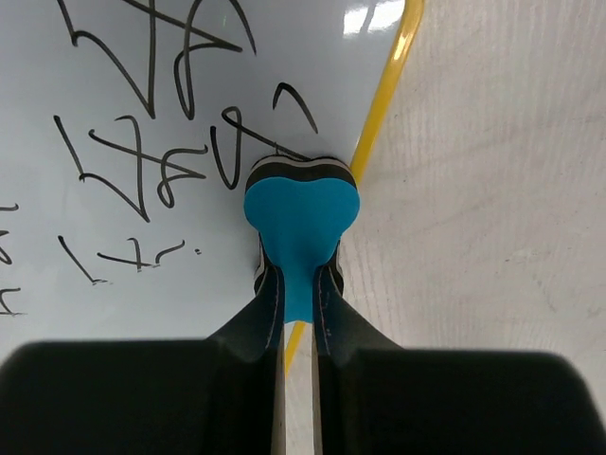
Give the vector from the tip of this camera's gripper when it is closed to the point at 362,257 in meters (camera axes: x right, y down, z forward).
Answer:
(0.028, -0.006, 0.022)

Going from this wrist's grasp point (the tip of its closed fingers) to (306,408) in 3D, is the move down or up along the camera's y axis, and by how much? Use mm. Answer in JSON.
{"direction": "down", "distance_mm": 100}

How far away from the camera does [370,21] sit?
11.7cm

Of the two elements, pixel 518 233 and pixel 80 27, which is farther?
pixel 518 233

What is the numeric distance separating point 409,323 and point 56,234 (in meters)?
0.18

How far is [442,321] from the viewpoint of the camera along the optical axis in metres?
0.20

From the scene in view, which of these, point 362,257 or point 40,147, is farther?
point 362,257

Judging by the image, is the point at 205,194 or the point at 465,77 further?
the point at 205,194

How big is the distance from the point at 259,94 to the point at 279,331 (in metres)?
0.08

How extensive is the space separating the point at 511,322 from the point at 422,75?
0.484 ft

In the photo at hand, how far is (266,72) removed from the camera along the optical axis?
0.12 m

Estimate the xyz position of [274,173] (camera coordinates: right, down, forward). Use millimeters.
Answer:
(-10, -20, 127)

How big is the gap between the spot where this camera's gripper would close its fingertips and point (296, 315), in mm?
16

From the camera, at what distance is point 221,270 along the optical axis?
174 mm

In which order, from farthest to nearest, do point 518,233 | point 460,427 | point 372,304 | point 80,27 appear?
point 372,304
point 518,233
point 80,27
point 460,427

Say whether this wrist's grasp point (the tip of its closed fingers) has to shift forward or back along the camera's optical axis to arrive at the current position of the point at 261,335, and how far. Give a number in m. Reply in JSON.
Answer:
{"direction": "back", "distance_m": 0.068}

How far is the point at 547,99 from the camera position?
0.13 meters

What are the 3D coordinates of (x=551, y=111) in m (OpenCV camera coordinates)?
(0.091, -0.045, 0.135)

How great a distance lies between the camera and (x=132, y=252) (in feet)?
0.55

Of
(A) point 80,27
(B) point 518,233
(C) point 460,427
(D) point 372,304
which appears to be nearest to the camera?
(C) point 460,427

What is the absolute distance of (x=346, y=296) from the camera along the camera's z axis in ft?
0.61

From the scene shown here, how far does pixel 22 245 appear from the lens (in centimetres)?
16.4

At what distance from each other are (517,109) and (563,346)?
15.7cm

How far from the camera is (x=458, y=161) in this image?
0.14m

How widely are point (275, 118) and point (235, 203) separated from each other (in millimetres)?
40

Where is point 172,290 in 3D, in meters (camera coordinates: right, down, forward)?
(-0.064, 0.028, 0.181)

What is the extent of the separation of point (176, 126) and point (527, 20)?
124 millimetres
